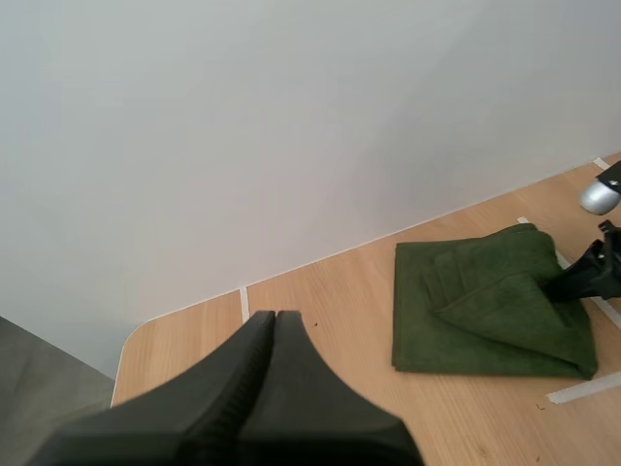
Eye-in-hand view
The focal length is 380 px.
(1) Given the spot at pixel (491,193) and the spot at pixel (521,356), return the one farther from the camera.
Solution: The spot at pixel (491,193).
(2) How far away from the viewer does the spot at pixel (316,89) sit?
Solution: 0.423 meters.
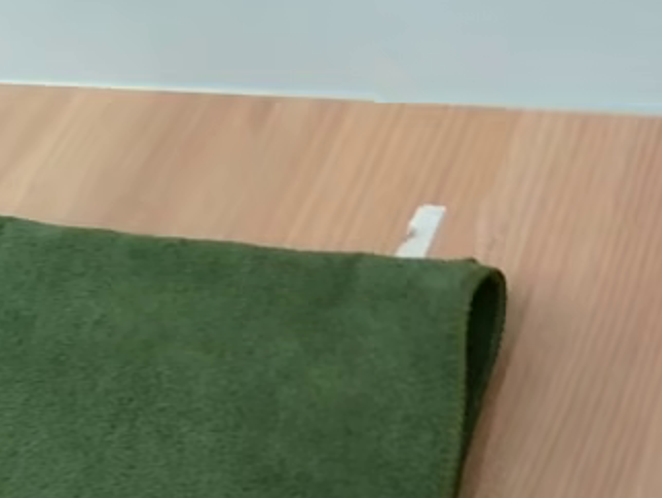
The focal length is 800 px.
(3) Given the spot at pixel (38,354) and the spot at pixel (508,406), return the one farther from the camera.
Solution: The spot at pixel (38,354).
(4) How far away from the viewer does the spot at pixel (132,85) sit?
Solution: 0.455 meters.
